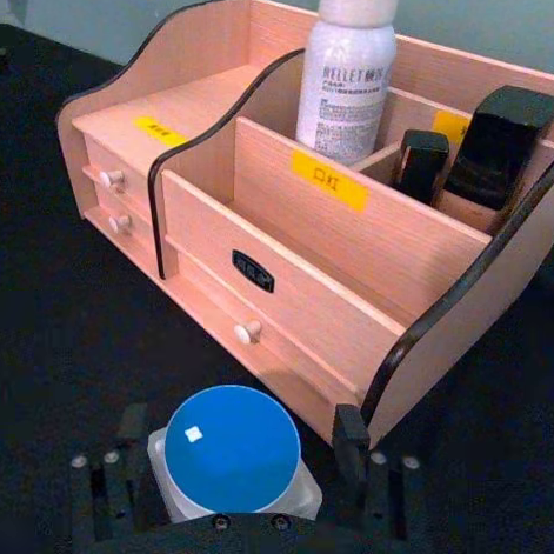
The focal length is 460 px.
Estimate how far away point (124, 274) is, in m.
0.333
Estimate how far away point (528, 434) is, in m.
0.237
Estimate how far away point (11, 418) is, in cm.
25.1
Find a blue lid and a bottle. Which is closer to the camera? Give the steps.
Blue lid: at (231, 441), depth ≈ 17.8 cm
Bottle: at (352, 48), depth ≈ 21.2 cm
Comparison: 17.8 < 21.2
Closer to the camera: blue lid
